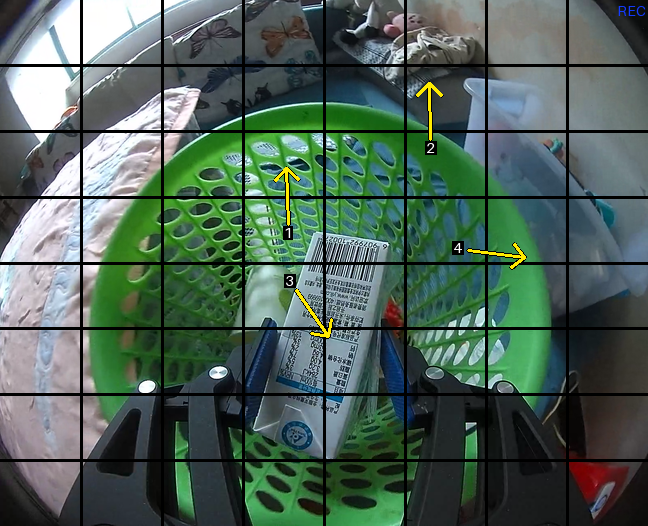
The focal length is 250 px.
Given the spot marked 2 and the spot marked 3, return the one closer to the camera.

The spot marked 3.

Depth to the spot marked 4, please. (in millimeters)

The depth is 103 mm.

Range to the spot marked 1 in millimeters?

I'd estimate 198 mm.

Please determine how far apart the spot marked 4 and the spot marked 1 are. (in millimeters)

About 185 mm, straight-line.

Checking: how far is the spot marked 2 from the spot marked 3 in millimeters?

~712 mm

